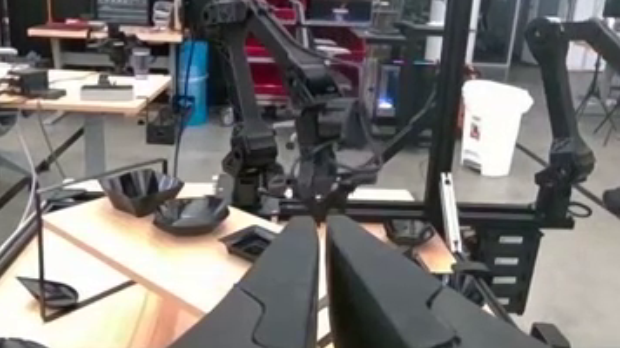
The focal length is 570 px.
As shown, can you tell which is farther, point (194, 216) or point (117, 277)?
point (117, 277)

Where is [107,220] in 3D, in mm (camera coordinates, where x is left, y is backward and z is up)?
(249, -677, -56)

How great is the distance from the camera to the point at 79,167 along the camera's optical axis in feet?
10.482

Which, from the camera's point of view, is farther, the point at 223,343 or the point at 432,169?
the point at 432,169

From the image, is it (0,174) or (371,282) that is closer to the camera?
(371,282)

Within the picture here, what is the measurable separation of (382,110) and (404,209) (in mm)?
3364

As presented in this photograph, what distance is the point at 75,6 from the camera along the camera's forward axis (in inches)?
173.49

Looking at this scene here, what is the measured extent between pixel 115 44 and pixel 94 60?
68.10 inches

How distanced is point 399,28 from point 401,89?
0.450 m

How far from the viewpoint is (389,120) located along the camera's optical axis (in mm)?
4411

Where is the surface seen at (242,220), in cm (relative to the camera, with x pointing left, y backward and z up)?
(8.6, -71.0, -5.8)

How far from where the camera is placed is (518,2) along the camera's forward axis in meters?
5.108

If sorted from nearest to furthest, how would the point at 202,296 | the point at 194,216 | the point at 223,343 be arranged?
the point at 223,343, the point at 202,296, the point at 194,216

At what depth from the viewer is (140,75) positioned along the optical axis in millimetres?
2500

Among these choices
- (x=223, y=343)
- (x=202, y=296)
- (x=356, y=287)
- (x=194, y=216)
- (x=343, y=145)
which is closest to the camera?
(x=223, y=343)

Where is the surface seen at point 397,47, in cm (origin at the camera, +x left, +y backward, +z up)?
(-65.4, -425.6, 95.2)

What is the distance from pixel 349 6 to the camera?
442.1 cm

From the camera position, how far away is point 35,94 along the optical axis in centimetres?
208.0

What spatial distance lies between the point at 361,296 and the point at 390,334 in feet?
0.040

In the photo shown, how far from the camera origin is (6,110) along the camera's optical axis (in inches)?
89.83

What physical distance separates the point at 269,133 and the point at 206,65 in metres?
3.267

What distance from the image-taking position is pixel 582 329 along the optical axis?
228.9 centimetres

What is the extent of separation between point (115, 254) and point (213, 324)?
1.894ft
